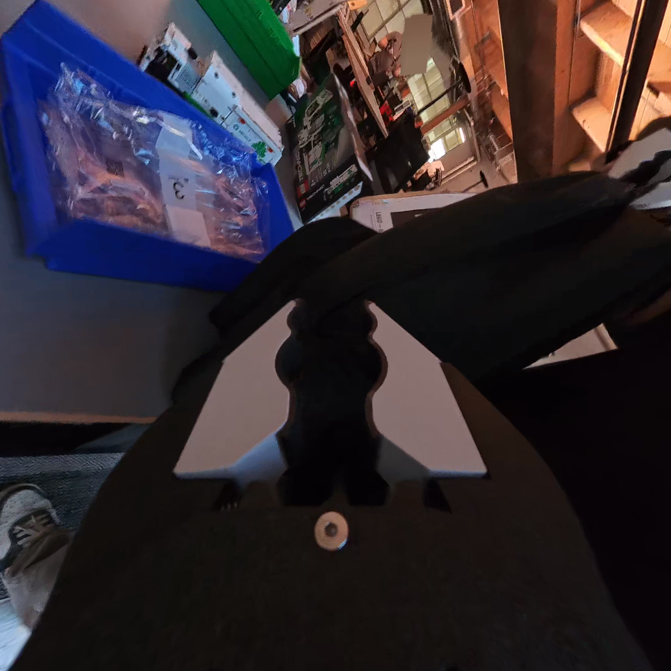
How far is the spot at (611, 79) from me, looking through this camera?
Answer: Close to 3876 millimeters.
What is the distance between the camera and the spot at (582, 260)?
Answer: Close to 207 millimeters.
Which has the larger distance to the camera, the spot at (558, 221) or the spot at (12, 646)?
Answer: The spot at (12, 646) lies farther out.
